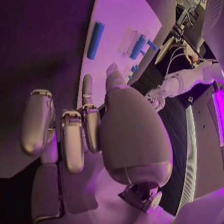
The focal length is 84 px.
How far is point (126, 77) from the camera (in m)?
0.415
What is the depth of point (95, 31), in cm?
10.5
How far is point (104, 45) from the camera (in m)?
0.156
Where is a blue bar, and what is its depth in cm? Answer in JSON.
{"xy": [96, 40], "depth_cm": 11.3}
